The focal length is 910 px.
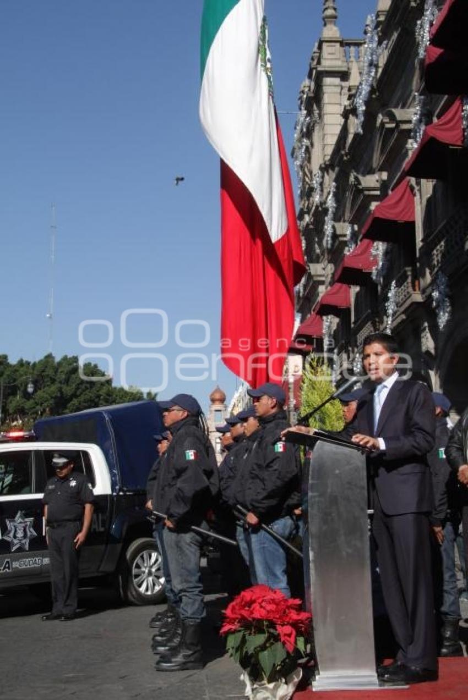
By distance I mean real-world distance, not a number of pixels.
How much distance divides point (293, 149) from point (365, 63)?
752 inches

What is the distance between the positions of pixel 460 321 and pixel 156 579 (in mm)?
9731

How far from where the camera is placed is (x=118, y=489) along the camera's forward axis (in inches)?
466

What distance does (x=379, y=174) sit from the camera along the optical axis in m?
25.9

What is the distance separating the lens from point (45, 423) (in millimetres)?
14797

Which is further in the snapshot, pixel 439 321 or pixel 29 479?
pixel 439 321

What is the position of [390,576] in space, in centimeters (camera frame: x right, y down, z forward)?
(97, 140, 562)

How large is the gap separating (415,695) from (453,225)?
47.1ft

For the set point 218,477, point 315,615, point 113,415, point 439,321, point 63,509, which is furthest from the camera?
point 439,321

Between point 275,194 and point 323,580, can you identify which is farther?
point 275,194

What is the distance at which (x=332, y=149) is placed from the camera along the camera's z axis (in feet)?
119

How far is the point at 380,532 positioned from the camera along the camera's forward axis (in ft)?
18.8

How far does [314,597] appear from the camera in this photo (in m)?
5.19

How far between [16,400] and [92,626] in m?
61.8

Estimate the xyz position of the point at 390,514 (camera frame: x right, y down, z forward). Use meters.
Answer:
(0.96, 1.02, 5.61)

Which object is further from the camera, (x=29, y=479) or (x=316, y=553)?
(x=29, y=479)

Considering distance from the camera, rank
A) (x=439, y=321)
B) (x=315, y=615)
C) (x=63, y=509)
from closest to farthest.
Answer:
(x=315, y=615)
(x=63, y=509)
(x=439, y=321)

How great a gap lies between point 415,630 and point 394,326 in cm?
1833

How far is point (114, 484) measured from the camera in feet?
38.9

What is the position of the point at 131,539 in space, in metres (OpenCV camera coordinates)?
(-1.32, 2.45, 11.76)

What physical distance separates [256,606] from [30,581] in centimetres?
578

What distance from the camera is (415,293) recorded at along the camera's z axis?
836 inches

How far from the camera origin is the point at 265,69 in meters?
8.59
